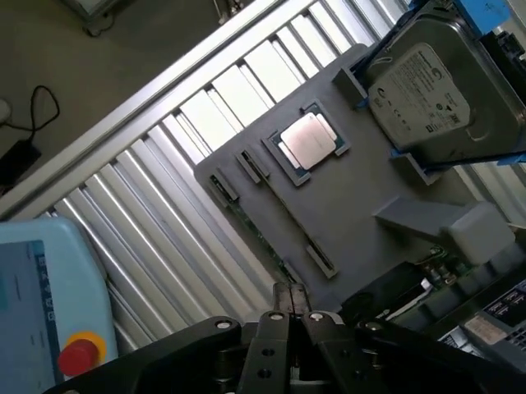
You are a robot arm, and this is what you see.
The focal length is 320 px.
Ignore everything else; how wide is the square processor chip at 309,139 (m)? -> I'd say 0.050 meters.
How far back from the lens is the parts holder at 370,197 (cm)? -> I'd estimate 31.7 centimeters.
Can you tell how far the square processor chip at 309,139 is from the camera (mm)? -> 299 millimeters, roughly.
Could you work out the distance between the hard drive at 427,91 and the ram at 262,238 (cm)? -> About 18.5 centimeters apart.
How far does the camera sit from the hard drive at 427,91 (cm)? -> 21.6 centimeters.
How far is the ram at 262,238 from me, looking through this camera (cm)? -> About 31.5 centimeters from the camera.
